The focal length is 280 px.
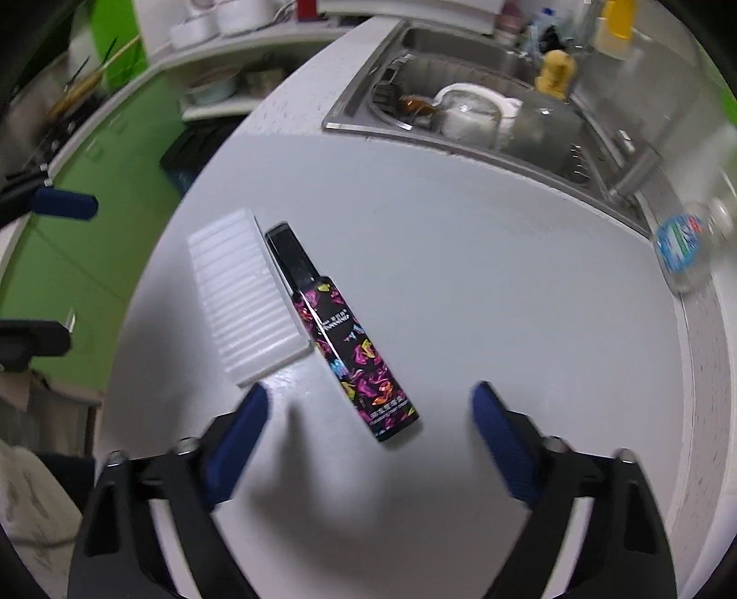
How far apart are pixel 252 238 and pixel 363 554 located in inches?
7.83

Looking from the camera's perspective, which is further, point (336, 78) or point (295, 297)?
point (336, 78)

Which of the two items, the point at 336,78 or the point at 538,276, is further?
the point at 336,78

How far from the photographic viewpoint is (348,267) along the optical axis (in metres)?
0.165

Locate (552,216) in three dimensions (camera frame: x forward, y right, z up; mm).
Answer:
(196, 155, 83)

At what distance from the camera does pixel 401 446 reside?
0.432ft

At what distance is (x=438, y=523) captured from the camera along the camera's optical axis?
0.382 ft

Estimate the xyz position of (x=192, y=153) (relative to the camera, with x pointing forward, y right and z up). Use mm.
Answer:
(848, -731, 651)

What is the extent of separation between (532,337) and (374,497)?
131 mm

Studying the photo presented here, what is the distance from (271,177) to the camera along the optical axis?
191mm

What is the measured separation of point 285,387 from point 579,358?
18.6 cm

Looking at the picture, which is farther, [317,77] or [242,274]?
[317,77]

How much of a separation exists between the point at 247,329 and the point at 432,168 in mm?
181

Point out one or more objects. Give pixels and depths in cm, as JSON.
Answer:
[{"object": "box", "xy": [343, 332], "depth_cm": 12.8}]

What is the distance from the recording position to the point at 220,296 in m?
0.154

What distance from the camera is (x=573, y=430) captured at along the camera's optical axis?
0.445 ft

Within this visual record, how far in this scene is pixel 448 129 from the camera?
0.285 m

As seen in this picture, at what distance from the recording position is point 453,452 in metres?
0.131
